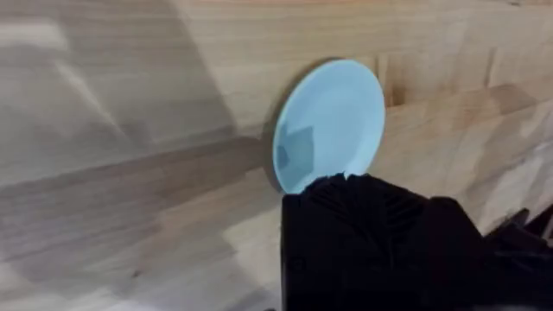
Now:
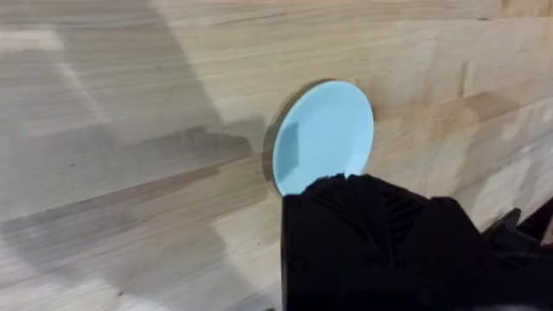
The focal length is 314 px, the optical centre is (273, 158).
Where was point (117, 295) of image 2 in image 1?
[133, 276]
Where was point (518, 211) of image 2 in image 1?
[526, 211]
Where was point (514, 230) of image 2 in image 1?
[522, 229]
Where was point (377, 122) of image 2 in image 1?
[401, 106]
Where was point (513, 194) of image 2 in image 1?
[523, 194]
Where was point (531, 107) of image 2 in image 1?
[549, 104]
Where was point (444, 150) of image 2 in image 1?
[465, 142]
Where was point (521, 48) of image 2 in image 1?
[545, 40]
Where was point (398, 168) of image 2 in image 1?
[421, 158]
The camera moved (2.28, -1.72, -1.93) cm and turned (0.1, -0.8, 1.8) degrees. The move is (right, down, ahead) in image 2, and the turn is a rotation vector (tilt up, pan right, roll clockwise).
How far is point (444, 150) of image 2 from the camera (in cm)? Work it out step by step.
In image 1: (465, 142)
Lens distortion: small
Corrected for the turn = (465, 142) rotated by (-0.1, 0.8, -1.8) degrees = (470, 136)
Disparity in x = 470 - 444 = 26 px
Pixels from centre = 470 - 273 = 197 px
Depth = (focal length × move right - pixels from centre × move ahead) / disparity = (314 × 2.28 - 197 × (-1.93)) / 26 = (715.92 - (-380.21)) / 26 = 1096.13 / 26 = 42.2 cm
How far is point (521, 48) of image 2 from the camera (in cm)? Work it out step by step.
In image 1: (545, 40)
Lens distortion: small
Corrected for the turn = (545, 40) rotated by (-0.1, 0.8, -1.8) degrees = (549, 31)
Disparity in x = 549 - 521 = 28 px
Pixels from centre = 549 - 273 = 276 px
Depth = (focal length × move right - pixels from centre × move ahead) / disparity = (314 × 2.28 - 276 × (-1.93)) / 28 = (715.92 - (-532.68)) / 28 = 1248.6 / 28 = 44.6 cm
